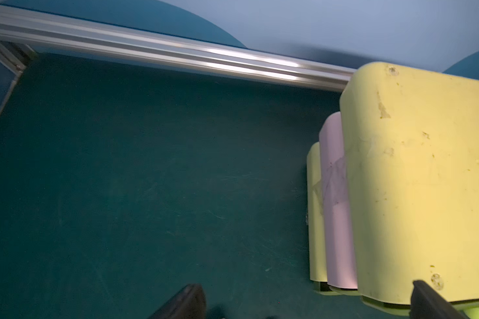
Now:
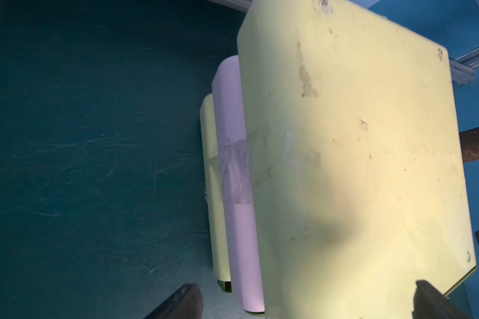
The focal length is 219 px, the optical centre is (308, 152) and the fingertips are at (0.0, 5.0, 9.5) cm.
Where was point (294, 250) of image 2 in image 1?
[378, 208]
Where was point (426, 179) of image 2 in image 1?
out of view
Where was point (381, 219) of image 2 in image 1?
[446, 197]
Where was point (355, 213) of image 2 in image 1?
[421, 189]
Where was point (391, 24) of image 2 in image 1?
[445, 75]
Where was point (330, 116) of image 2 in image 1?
[399, 125]
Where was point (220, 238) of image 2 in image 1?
[318, 246]
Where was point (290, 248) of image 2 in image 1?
[375, 207]
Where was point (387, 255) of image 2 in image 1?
[455, 226]
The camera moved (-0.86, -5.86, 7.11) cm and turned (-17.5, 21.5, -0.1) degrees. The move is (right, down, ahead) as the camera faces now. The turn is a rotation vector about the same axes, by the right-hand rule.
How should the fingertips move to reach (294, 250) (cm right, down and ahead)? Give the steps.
Match in image 1: (378, 208)
Lens distortion: small
Without the rotation = (378, 208) rotated by (17.5, -21.5, 0.1) degrees = (292, 138)
Parallax in y = 138 - 250 = -112 px
Pixels from centre = 138 - 152 = -14 px
Depth = (focal length * move down - pixels from centre * move ahead) / parallax = (219 * (-5.86) - (-14) * 7.11) / (-112) = (-1283.34 - (-99.54)) / (-112) = -1183.8 / (-112) = 10.6 cm
Right of the camera ≈ -0.7 cm
Down from the camera ≈ 4.4 cm
From the fingertips = (right, down, depth) - fingertips = (-0.7, 4.4, 10.6) - (0.0, 5.0, 9.5) = (-0.7, -0.6, 1.1) cm
Between the fingers? maybe
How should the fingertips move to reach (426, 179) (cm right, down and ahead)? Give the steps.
Match in image 1: out of view, so can't triangulate
Depth by eye ≈ 16.5 cm
Right of the camera = (x - centre x) * depth / focal length = (426 - 308) * 16.5 / 219 = 8.9 cm
Down from the camera = (y - centre y) * depth / focal length = (179 - 152) * 16.5 / 219 = 2.0 cm
From the fingertips = (right, down, depth) - fingertips = (8.9, 2.0, 16.5) - (0.0, 5.0, 9.5) = (8.9, -3.0, 7.0) cm
Between the fingers? no
